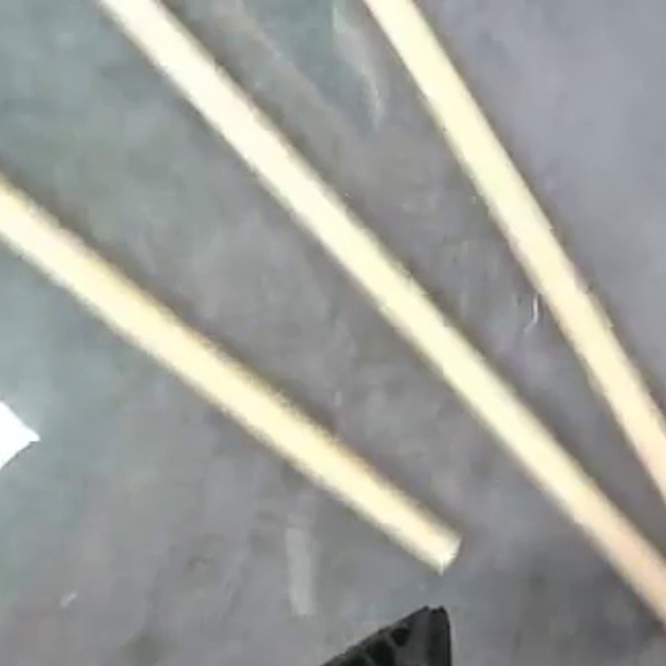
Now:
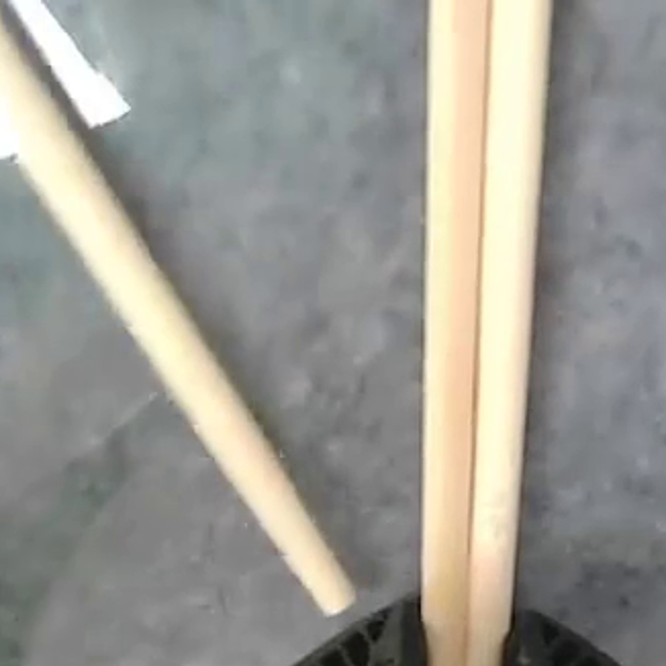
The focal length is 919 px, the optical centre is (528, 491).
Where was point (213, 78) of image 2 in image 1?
[120, 412]
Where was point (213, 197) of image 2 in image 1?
[126, 484]
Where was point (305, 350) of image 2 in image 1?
[199, 575]
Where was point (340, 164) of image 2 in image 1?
[208, 449]
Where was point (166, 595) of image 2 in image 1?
out of view
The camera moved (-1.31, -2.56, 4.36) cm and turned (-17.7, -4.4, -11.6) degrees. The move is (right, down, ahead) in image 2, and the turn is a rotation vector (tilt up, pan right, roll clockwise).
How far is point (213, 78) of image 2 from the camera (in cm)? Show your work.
In image 1: (120, 412)
Lens distortion: small
Without the rotation = (120, 412) rotated by (17.7, 4.4, 11.6) degrees = (224, 36)
Parallax in y = 36 - 78 = -42 px
Pixels from centre = 36 - 491 = -455 px
Depth = (focal length * move down - pixels from centre * move ahead) / parallax = (919 * (-2.56) - (-455) * 4.36) / (-42) = (-2352.64 - (-1983.8)) / (-42) = -368.84 / (-42) = 8.8 cm
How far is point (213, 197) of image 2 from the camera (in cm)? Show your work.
In image 1: (126, 484)
Lens distortion: small
Without the rotation = (126, 484) rotated by (17.7, 4.4, 11.6) degrees = (224, 118)
Parallax in y = 118 - 197 = -79 px
Pixels from centre = 118 - 491 = -373 px
Depth = (focal length * move down - pixels from centre * move ahead) / parallax = (919 * (-2.56) - (-373) * 4.36) / (-79) = (-2352.64 - (-1626.28)) / (-79) = -726.36 / (-79) = 9.2 cm
